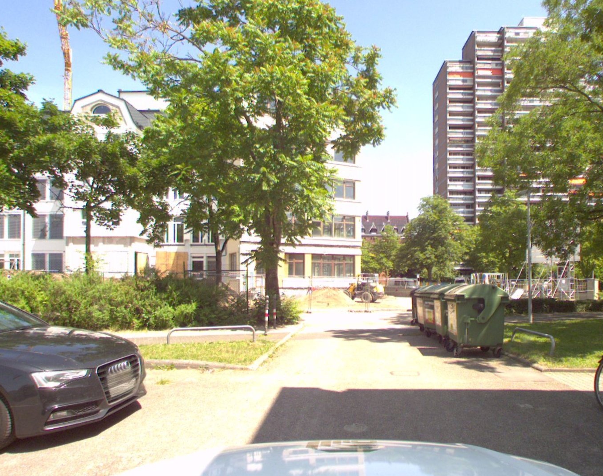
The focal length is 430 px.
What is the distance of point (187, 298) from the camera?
553 inches

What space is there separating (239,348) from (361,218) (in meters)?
39.6

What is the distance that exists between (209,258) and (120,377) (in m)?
54.4

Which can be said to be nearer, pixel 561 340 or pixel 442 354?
pixel 442 354

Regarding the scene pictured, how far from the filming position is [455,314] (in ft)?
27.3

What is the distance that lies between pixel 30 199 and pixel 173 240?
1371 inches

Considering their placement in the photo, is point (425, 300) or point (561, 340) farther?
point (425, 300)

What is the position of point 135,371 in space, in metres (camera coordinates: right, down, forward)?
(-1.78, 1.43, 4.73)

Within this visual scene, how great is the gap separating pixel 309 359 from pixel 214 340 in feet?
11.9

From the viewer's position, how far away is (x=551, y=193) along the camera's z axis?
2185 centimetres

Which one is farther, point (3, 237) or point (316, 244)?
point (3, 237)

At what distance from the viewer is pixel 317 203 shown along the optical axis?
12690mm

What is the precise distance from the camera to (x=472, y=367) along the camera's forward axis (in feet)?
22.9

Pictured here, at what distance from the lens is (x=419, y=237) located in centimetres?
5449

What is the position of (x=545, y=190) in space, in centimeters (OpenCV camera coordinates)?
(1205, -232, 2064)

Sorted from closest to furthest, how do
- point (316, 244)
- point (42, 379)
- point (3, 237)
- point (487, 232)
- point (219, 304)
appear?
point (42, 379) → point (219, 304) → point (487, 232) → point (316, 244) → point (3, 237)

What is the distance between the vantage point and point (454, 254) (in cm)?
5151

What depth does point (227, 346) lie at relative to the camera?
9374 millimetres

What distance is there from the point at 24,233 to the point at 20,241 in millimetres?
975

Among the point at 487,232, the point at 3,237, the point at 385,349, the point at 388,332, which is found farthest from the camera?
the point at 3,237

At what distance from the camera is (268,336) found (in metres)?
11.5

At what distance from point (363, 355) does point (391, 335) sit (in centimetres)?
394

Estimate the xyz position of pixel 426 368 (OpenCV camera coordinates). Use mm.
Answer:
(2108, 2154, 6950)
